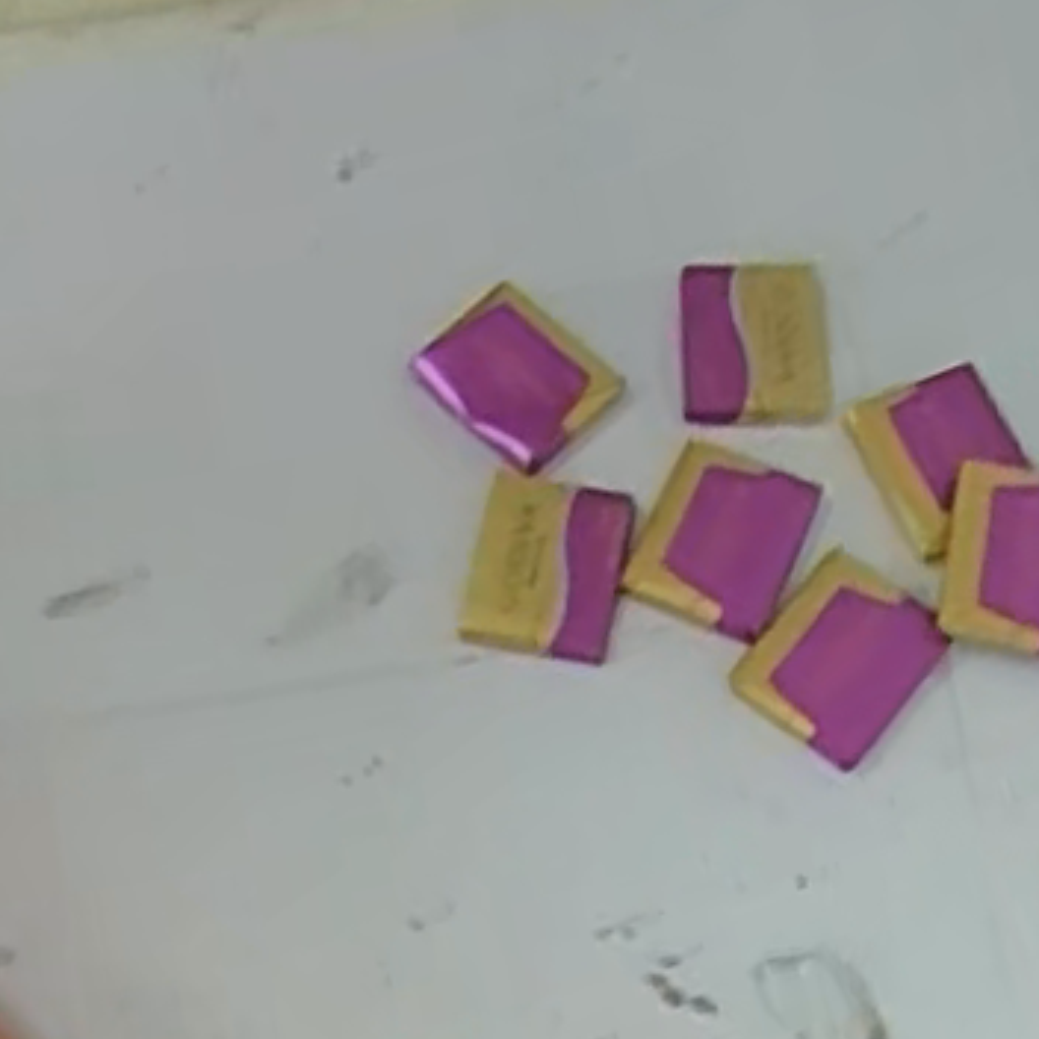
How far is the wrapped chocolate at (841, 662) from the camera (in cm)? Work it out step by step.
Opposite edges: (908, 591), (792, 739)
True span ≈ 3.9 cm
Span in pixels = √((908 − 792)² + (739 − 591)²) = 188 px
Focal length ≈ 1800 px
Depth = focal length × true span ÷ span in pixels = 1800 × 3.9 ÷ 188 = 37.3 cm
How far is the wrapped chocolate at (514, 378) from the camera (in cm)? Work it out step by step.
Opposite edges: (451, 321), (582, 436)
True span ≈ 3.9 cm
Span in pixels = √((582 − 451)² + (436 − 321)²) = 174 px
Depth = focal length × true span ÷ span in pixels = 1800 × 3.9 ÷ 174 = 40.3 cm
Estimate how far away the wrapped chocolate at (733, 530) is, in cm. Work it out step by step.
Opposite edges: (754, 461), (688, 623)
True span ≈ 3.7 cm
Span in pixels = √((754 − 688)² + (623 − 461)²) = 175 px
Depth = focal length × true span ÷ span in pixels = 1800 × 3.7 ÷ 175 = 38.1 cm
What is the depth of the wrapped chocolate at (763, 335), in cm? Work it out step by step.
Opposite edges: (753, 262), (753, 425)
True span ≈ 3.6 cm
Span in pixels = 425 − 262 = 163 px
Depth = focal length × true span ÷ span in pixels = 1800 × 3.6 ÷ 163 = 39.8 cm
